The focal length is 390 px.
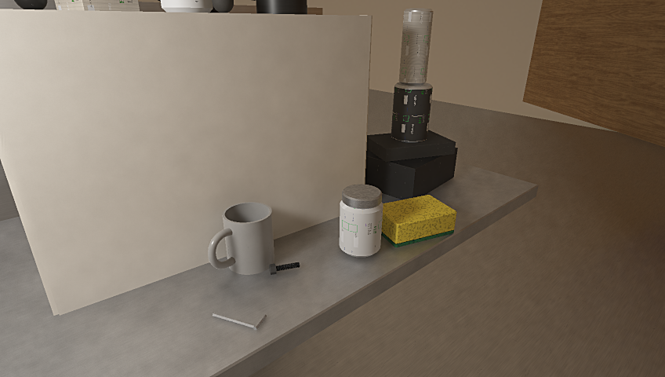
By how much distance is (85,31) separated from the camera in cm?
38.9

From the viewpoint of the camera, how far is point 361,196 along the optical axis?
1.790 ft

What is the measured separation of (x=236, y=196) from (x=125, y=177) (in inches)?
5.76

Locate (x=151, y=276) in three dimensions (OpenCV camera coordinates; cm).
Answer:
(-23.7, 11.5, 51.4)

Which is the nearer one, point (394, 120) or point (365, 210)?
point (365, 210)

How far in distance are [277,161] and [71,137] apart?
0.256 meters

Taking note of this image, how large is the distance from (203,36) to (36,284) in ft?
1.266

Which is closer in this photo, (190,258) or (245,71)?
(245,71)

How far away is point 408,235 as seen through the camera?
0.602 m

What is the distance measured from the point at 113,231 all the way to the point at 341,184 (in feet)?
1.149

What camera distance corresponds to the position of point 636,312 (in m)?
1.521

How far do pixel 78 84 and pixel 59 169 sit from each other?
3.58 inches

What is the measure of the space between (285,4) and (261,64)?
3.67 inches

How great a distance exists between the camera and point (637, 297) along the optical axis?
1608 millimetres

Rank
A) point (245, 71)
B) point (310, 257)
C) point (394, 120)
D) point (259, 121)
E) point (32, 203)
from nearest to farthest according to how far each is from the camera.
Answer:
point (32, 203), point (245, 71), point (259, 121), point (310, 257), point (394, 120)

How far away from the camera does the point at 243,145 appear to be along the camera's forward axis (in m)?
0.536

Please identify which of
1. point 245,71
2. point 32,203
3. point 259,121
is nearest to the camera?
point 32,203

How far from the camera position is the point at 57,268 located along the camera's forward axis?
44.2 cm

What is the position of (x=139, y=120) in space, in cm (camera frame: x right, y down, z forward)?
(-21.9, -7.7, 44.5)

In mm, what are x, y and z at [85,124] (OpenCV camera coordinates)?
(-260, -67, 414)

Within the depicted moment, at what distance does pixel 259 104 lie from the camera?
53.2 centimetres

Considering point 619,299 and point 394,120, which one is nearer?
point 394,120

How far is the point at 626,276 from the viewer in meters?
1.736
